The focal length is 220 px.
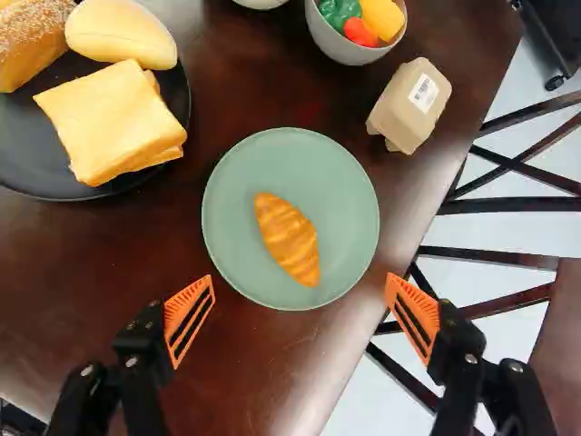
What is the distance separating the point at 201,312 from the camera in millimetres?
158

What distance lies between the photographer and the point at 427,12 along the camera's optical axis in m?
0.433

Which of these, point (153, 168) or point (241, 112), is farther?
point (241, 112)

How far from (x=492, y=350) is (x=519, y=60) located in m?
2.356

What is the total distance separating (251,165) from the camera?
0.294 m

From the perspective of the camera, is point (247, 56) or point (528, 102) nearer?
point (247, 56)

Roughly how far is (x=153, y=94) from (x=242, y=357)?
0.329m

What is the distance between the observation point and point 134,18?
22.2 centimetres

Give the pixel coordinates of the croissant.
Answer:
(288,239)

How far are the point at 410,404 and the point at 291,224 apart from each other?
4.911ft

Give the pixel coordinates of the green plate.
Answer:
[343,203]

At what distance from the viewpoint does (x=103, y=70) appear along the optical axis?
222mm

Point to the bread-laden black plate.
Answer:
[27, 144]

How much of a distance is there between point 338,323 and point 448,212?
574mm

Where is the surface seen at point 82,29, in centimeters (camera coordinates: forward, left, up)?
(20.6, 22.1, 20.1)

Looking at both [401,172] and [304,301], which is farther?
[401,172]

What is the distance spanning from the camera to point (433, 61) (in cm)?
42.6

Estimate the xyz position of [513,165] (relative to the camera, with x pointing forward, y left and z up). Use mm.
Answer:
(610, -617, 177)

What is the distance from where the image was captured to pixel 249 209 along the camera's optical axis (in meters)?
0.295

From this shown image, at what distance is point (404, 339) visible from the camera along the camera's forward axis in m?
1.211
